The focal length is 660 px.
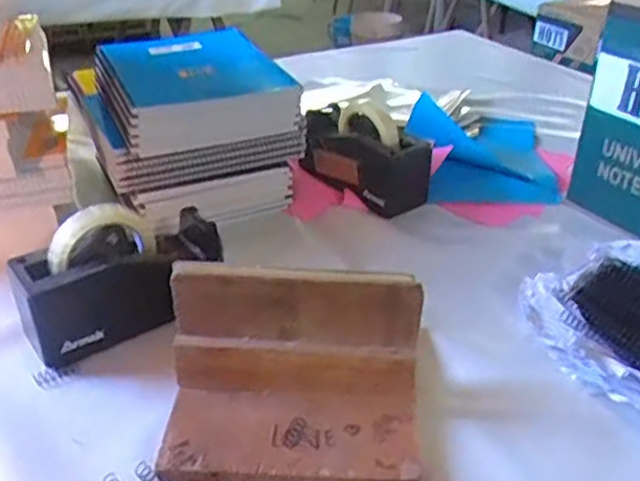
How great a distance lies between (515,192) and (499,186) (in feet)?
0.074

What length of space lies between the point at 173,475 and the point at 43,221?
38.0 centimetres

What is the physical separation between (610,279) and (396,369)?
10.62 inches

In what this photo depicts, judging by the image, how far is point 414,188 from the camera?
84.0 centimetres

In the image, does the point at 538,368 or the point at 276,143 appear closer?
the point at 538,368

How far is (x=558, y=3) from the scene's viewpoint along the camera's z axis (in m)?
2.172

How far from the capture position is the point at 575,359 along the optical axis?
1.987 feet

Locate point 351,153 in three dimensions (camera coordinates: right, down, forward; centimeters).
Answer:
(4.2, -11.5, 87.1)

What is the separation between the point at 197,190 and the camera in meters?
0.820

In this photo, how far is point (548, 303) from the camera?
2.188 feet

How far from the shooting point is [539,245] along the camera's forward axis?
2.541 feet

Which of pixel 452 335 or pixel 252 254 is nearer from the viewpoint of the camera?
pixel 452 335

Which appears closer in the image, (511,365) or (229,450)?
(229,450)

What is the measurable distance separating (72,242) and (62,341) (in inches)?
3.59

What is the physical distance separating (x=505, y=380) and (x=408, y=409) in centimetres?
10.6

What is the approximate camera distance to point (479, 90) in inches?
64.78

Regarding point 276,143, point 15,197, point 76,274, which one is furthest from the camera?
point 276,143

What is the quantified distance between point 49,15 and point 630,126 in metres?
2.251

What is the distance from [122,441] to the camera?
0.535 m

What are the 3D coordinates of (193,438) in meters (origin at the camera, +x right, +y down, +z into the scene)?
(-0.100, 0.157, 0.526)

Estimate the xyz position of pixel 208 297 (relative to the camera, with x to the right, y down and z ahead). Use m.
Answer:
(-0.091, 0.046, 0.539)

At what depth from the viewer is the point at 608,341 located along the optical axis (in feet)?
2.044

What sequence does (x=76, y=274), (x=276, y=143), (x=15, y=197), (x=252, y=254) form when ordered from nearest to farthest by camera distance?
(x=76, y=274) < (x=15, y=197) < (x=276, y=143) < (x=252, y=254)
